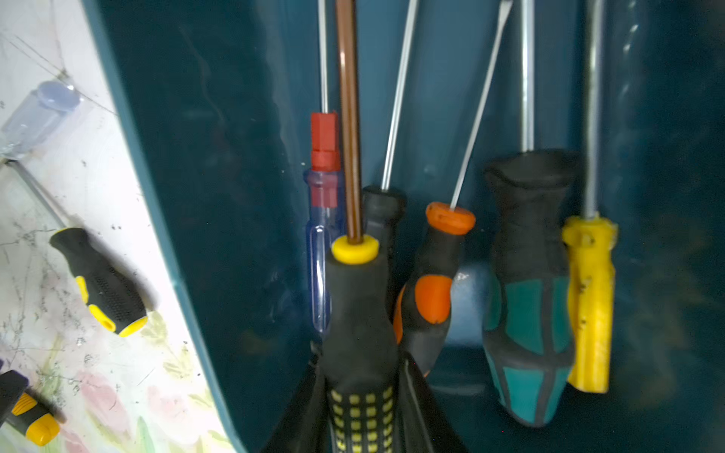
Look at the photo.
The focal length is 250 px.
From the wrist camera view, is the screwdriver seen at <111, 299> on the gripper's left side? yes
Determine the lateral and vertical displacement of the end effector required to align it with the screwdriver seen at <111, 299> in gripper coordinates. The gripper should go 6.7 in to the left and 1.3 in down.
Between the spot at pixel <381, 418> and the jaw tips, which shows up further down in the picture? The spot at pixel <381, 418> is further down in the picture.
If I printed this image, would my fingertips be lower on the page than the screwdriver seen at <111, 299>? Yes.
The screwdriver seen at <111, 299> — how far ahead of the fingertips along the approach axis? About 2.7 in along the axis.
